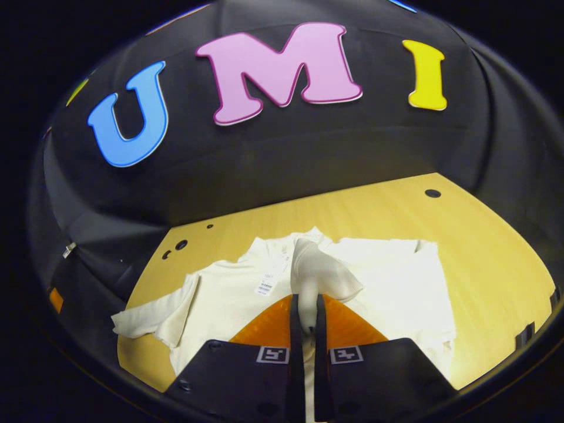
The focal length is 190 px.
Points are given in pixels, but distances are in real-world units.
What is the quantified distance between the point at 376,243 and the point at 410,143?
1.384ft

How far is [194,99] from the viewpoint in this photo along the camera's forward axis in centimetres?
34.6

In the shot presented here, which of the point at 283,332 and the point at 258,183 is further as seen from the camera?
the point at 258,183

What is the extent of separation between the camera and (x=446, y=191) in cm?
45.4

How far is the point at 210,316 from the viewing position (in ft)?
1.039

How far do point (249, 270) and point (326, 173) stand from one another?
39.6cm

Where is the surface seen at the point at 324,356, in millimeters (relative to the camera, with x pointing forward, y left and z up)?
(58, -16, -73)

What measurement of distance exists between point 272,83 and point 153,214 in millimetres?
642

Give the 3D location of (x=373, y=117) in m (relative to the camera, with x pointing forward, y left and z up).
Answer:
(0.422, -0.248, 0.305)

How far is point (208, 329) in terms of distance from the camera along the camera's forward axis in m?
0.288

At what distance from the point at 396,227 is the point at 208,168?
1.781 feet

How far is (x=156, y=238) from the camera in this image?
678 millimetres

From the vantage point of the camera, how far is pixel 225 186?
57.0 centimetres

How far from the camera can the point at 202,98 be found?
34.9cm

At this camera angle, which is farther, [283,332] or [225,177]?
[225,177]

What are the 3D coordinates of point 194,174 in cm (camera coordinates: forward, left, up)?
(51.7, 26.4, 12.5)

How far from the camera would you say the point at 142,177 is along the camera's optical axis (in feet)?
1.587

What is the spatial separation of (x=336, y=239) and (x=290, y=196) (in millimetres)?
251

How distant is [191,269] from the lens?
1.561 ft

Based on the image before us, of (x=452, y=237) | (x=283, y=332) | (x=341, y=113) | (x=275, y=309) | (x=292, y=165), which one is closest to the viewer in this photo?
(x=283, y=332)

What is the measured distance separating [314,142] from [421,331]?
21.45 inches

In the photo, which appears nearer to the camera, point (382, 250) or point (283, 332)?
point (283, 332)

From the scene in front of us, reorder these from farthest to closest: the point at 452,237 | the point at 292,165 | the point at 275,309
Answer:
1. the point at 292,165
2. the point at 452,237
3. the point at 275,309
